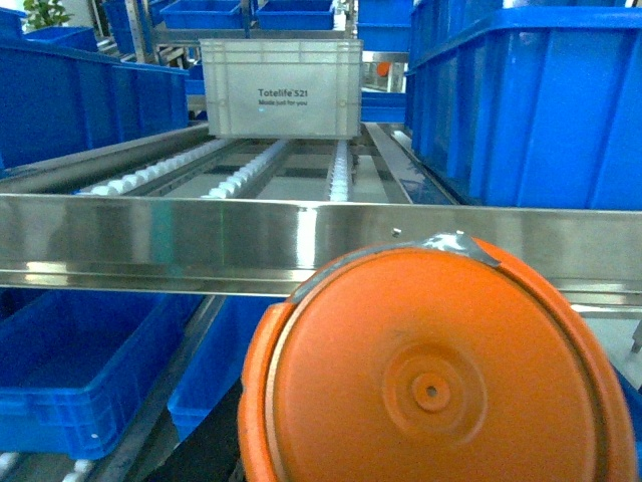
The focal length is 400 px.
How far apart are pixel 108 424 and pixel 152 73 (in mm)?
819

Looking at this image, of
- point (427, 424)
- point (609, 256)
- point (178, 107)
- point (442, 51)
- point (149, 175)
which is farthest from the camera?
point (178, 107)

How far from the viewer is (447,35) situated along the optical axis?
754 mm

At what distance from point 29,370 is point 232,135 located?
0.743 meters

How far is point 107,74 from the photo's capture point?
0.763 m

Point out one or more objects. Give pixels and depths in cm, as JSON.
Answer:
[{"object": "round orange cap", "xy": [431, 377], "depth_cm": 7.5}]

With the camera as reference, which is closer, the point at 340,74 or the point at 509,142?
the point at 509,142

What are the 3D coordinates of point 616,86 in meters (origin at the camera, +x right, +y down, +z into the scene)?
(0.237, -0.134, 0.329)

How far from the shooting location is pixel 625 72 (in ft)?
1.056

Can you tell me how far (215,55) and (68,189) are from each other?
0.555m

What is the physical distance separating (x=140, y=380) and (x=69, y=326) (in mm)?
385

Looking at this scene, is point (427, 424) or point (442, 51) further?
point (442, 51)

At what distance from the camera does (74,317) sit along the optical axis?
1.118m

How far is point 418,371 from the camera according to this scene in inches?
3.00

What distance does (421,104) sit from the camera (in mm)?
702

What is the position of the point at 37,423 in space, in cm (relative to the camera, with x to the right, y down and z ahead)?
(-50.8, 30.3, 70.4)

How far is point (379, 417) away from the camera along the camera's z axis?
7.4 cm

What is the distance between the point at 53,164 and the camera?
0.541m
